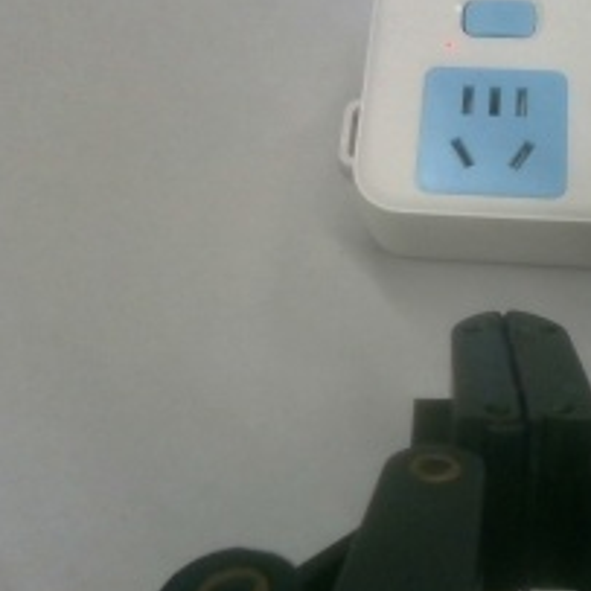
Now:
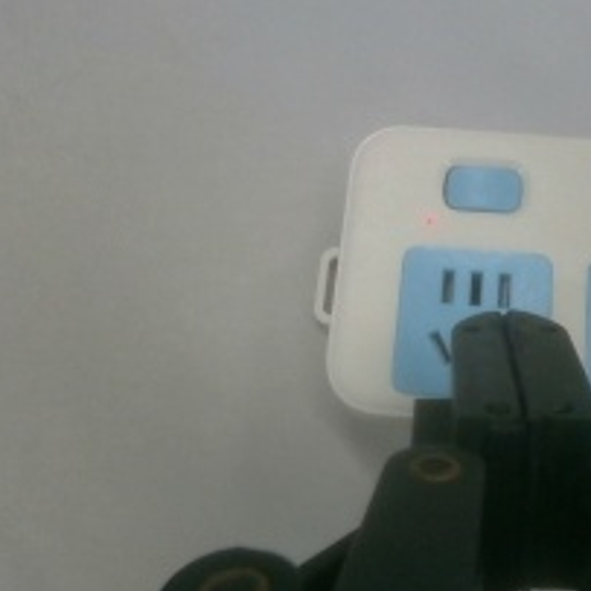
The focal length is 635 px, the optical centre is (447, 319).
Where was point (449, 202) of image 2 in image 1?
[468, 29]
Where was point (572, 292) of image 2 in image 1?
[586, 102]
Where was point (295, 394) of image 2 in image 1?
[322, 233]
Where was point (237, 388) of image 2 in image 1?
[266, 229]
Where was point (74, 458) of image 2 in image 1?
[110, 294]
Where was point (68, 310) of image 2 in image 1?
[105, 164]
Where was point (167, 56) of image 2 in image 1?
out of view
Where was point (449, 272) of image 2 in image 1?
[469, 87]
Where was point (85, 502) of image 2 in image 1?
[121, 333]
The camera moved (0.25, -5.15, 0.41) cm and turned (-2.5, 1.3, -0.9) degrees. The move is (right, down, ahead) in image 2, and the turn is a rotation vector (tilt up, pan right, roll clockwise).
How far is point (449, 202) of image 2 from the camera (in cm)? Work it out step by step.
In image 1: (468, 29)
Lens distortion: small
Corrected for the turn = (468, 29) rotated by (2.5, -1.3, 0.9) degrees = (459, -5)
Parallax in y = -5 - 202 = -207 px
Pixels from centre = -5 - 319 = -324 px
Depth = (focal length * move down - pixels from centre * move ahead) / parallax = (635 * (-5.15) - (-324) * 0.41) / (-207) = (-3270.25 - (-132.84)) / (-207) = -3137.41 / (-207) = 15.2 cm
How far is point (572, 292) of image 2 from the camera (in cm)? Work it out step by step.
In image 1: (586, 102)
Lens distortion: small
Corrected for the turn = (586, 102) rotated by (2.5, -1.3, 0.9) degrees = (577, 74)
Parallax in y = 74 - 292 = -218 px
Pixels from centre = 74 - 319 = -245 px
Depth = (focal length * move down - pixels from centre * move ahead) / parallax = (635 * (-5.15) - (-245) * 0.41) / (-218) = (-3270.25 - (-100.45)) / (-218) = -3169.8 / (-218) = 14.5 cm
